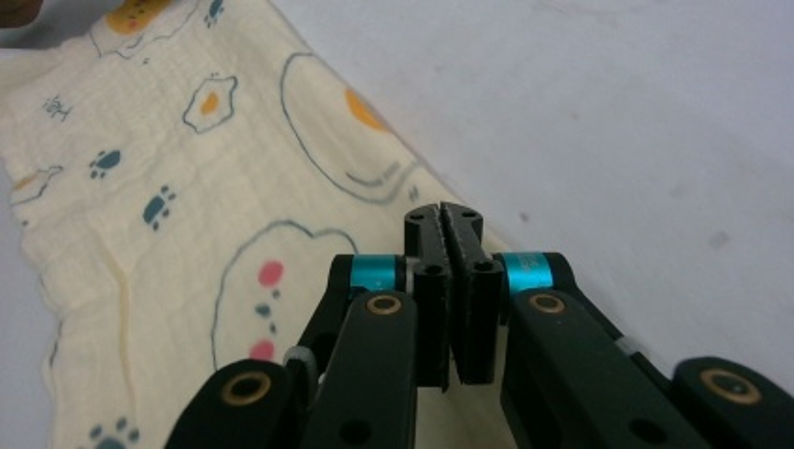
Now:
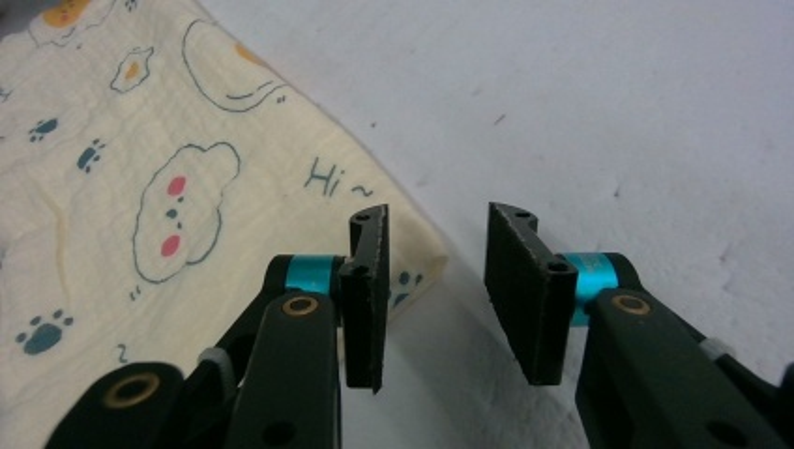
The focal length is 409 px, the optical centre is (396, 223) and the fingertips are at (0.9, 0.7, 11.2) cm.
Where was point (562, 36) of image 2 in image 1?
out of view
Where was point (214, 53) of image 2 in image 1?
[324, 110]
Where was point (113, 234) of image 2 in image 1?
[187, 323]
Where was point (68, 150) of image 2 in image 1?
[133, 196]
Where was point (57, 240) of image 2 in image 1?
[120, 317]
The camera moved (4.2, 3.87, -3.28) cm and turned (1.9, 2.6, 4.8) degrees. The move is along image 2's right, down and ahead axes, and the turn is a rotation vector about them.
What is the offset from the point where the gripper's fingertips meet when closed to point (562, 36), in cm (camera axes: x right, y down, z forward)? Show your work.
In image 1: out of view, so can't triangulate
Estimated depth ≈ 13.8 cm
Right of the camera = (x - centre x) × depth / focal length = (562 - 396) × 13.8 / 409 = 5.6 cm
Down from the camera = (y - centre y) × depth / focal length = (36 - 223) × 13.8 / 409 = -6.3 cm
From the fingertips = (right, down, depth) - fingertips = (5.6, -6.3, 13.8) - (0.9, 0.7, 11.2) = (4.7, -7.0, 2.6) cm
Is that point where the fingertips would close? no
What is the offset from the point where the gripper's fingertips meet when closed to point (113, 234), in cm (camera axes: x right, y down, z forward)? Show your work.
In image 1: (187, 323)
Lens distortion: small
With the camera's turn undone = (187, 323) rotated by (-1.9, -2.6, -4.8) degrees = (171, 359)
Disparity in y = 359 - 234 = 125 px
Pixels from centre = 359 - 223 = 136 px
Depth = (focal length × move down - pixels from centre × move ahead) / disparity = (409 × 3.87 - 136 × (-3.28)) / 125 = (1582.83 - (-446.08)) / 125 = 2028.91 / 125 = 16.2 cm
Right of the camera = (x - centre x) × depth / focal length = (113 - 396) × 16.2 / 409 = -11.2 cm
Down from the camera = (y - centre y) × depth / focal length = (234 - 223) × 16.2 / 409 = 0.4 cm
From the fingertips = (right, down, depth) - fingertips = (-11.2, 0.4, 16.2) - (0.9, 0.7, 11.2) = (-12.1, -0.3, 5.0) cm
Is that point where the fingertips would close? no
